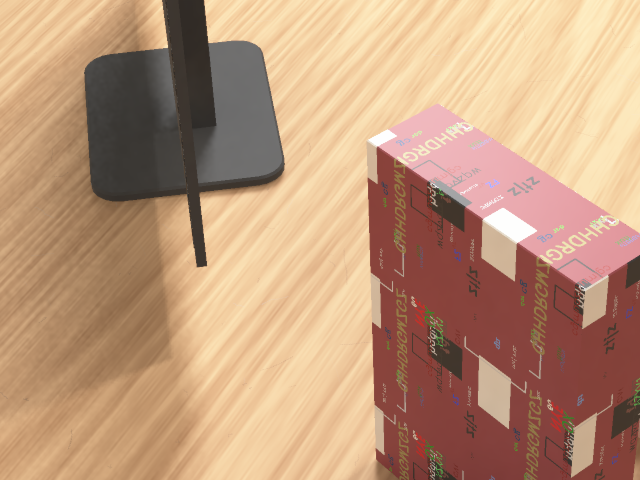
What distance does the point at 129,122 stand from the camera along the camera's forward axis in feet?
5.172

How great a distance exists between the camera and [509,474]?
1.116 metres

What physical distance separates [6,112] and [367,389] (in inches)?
19.60

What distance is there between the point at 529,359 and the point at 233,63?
2.236 ft

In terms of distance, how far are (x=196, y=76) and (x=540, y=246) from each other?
605 millimetres

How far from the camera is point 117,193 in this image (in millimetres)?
1498

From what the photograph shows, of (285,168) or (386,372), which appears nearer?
(386,372)

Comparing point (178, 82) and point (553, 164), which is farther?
point (553, 164)

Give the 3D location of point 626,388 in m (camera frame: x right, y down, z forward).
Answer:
(0.184, 0.089, 1.048)

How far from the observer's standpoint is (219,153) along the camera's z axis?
5.036 feet

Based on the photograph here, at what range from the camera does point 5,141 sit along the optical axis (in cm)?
157.9

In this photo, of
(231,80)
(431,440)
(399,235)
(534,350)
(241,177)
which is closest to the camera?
(534,350)

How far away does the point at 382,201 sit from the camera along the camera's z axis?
1.093 metres

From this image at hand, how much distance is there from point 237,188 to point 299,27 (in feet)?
0.842

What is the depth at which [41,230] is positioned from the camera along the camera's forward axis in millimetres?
1479

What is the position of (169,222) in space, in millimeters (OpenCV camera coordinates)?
(-128, -15, 1480)

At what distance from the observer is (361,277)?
1415 mm
